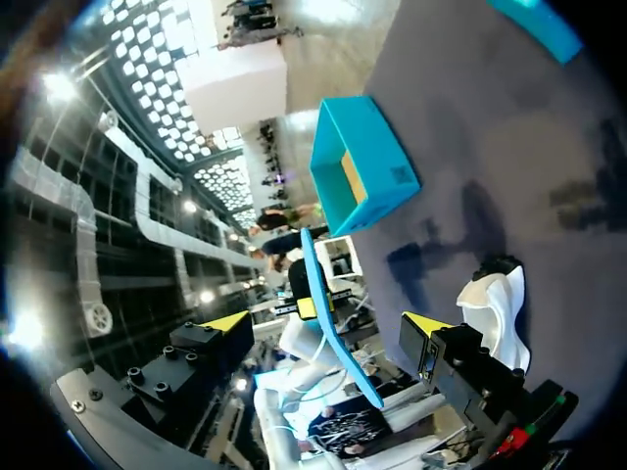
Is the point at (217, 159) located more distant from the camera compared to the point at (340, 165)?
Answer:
yes
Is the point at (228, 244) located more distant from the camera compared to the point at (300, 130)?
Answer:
yes
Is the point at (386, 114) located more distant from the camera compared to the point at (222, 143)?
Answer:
no
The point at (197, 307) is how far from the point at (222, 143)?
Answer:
5.61 m
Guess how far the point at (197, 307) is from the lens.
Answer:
5.47 m
